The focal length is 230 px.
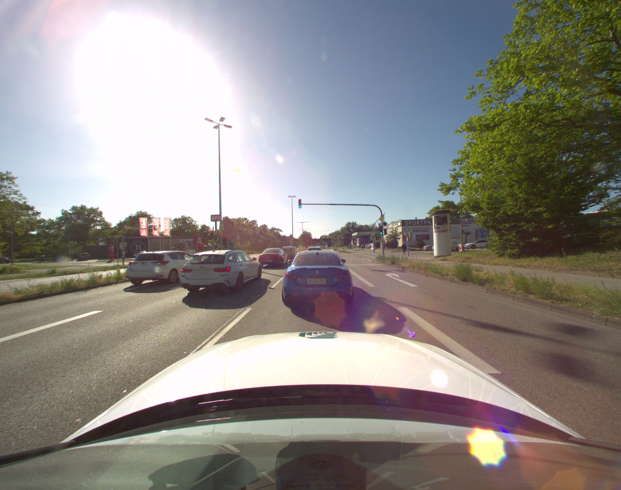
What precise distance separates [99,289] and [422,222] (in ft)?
180

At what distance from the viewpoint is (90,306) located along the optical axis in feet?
21.0

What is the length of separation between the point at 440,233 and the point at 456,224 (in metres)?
39.0

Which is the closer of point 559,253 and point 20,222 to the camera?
point 559,253

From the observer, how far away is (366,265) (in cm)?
1793

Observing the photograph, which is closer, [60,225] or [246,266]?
[246,266]

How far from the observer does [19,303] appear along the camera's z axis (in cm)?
697

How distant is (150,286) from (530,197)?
17.6 m

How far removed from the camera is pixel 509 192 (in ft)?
45.2

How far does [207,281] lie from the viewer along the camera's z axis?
6.89 m

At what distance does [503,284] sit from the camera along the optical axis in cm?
716

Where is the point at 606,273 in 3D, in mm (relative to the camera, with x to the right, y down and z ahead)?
(9883, 993, 7873)

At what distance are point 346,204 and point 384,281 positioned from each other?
13761 millimetres

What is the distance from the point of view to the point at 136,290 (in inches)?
343

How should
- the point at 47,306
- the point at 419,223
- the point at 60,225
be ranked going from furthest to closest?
the point at 60,225, the point at 419,223, the point at 47,306

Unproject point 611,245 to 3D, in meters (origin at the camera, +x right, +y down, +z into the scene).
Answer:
(12.24, 0.09, 9.58)

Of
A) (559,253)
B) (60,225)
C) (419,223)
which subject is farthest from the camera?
(60,225)

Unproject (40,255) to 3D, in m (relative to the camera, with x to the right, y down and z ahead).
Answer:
(-89.51, 3.83, 75.79)

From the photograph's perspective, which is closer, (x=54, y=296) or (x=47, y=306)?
(x=47, y=306)

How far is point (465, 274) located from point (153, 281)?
12.8 m

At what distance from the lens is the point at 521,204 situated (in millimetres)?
11556

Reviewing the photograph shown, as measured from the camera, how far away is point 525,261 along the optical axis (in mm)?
11547

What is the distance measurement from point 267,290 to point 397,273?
25.3ft
